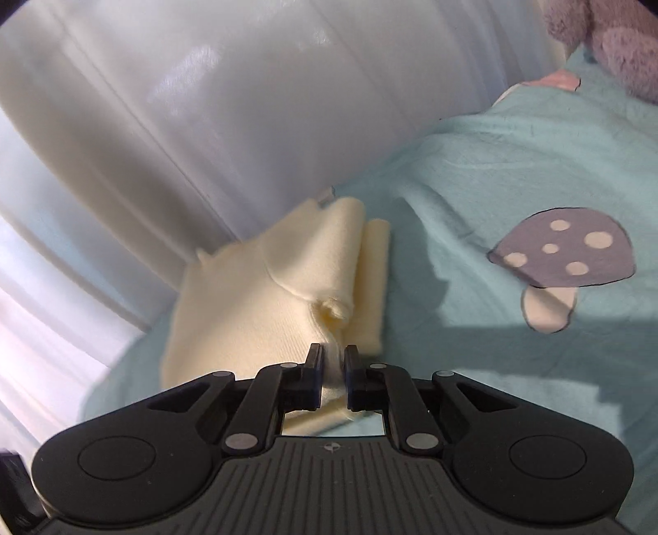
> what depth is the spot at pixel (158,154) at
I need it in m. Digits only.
0.411
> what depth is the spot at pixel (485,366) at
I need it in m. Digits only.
0.141
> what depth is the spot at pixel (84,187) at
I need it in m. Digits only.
0.371
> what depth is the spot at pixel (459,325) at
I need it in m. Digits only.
0.168
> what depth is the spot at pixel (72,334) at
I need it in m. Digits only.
0.562
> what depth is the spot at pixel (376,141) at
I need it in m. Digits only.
0.472
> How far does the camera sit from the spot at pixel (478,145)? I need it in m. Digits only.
0.267
